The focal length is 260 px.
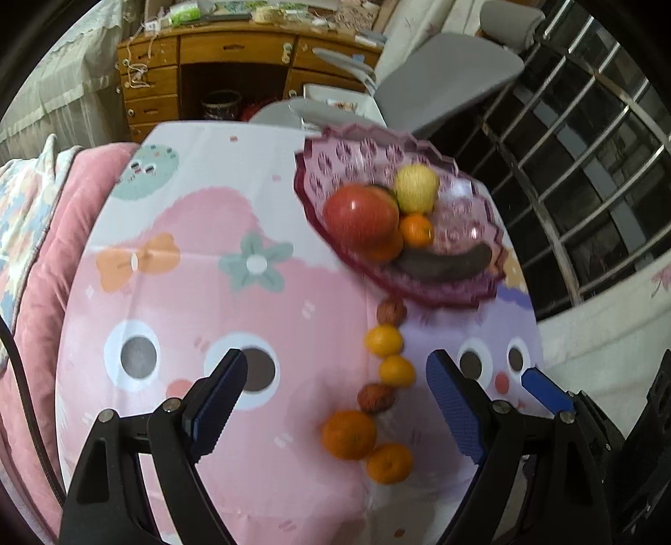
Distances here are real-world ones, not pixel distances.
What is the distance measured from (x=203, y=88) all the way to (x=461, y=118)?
4.210ft

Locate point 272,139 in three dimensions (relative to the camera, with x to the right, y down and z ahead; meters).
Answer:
(-0.094, -0.222, 0.344)

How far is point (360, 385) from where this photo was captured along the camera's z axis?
230 mm

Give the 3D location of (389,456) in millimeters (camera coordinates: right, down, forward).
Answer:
(47, 144, 178)

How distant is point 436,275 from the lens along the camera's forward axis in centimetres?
25.1

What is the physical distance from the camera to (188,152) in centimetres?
29.3

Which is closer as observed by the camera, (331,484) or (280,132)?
(331,484)

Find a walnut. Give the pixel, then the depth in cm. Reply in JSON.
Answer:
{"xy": [391, 311], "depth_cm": 24.5}

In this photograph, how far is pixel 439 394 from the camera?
0.097m

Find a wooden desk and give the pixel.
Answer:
(209, 50)

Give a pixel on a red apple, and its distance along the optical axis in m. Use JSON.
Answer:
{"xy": [360, 218], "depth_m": 0.197}

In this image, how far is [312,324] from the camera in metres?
0.243

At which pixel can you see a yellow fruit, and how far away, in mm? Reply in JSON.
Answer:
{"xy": [416, 188], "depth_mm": 283}

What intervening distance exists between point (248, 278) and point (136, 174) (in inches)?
9.52

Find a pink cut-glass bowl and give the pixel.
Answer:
(419, 293)

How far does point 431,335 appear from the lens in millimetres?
274

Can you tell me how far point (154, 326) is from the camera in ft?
0.647

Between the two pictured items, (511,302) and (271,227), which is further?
(511,302)

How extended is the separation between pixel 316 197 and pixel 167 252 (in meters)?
0.167

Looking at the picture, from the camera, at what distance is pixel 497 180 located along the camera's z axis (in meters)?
0.565

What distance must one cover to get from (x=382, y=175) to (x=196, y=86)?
1264mm

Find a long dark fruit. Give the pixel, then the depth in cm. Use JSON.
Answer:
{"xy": [440, 261], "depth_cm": 25.2}
